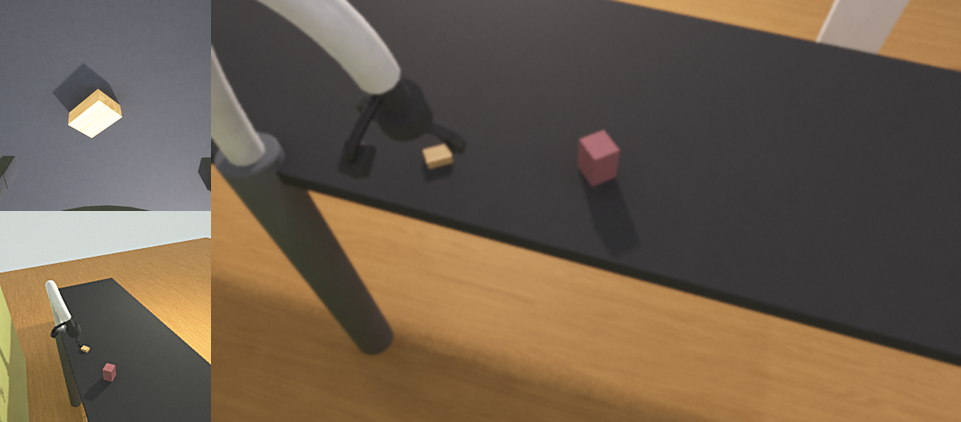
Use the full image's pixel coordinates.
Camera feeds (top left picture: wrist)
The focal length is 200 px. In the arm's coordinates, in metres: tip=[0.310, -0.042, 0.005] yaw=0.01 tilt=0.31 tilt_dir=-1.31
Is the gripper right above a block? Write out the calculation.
Block: pixel (94, 113)
Spot straight below the gripper: (101, 90)
Gap right in the image ~ -0.007 m
Gap up in the image ~ -0.014 m
Image right, in the arm's axes = (cos(yaw), sin(yaw)) = (cos(0.01), sin(0.01)) = (1.000, 0.010)
Image up, in the arm's axes = (-sin(yaw), cos(yaw)) = (-0.010, 1.000)
Move = gap right * image right + gap up * image up = -0.007 * (1.000, 0.010) + (-0.014) * (-0.010, 1.000) = (-0.007, -0.014) m
New position = tip + move = (0.310, -0.042) + (-0.007, -0.014) = (0.303, -0.056) m
Distance to move = sqrt((-0.007)**2 + (-0.014)**2) = 0.016 m
Lined up (within 0.02 m)? 0.016 < 0.02, so yes
